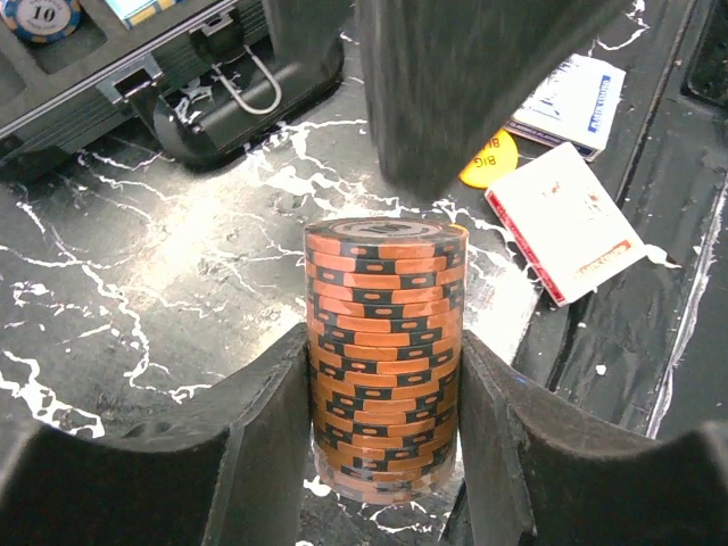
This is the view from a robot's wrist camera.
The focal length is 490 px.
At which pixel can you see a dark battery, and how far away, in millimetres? I don't see the dark battery anywhere in the frame.
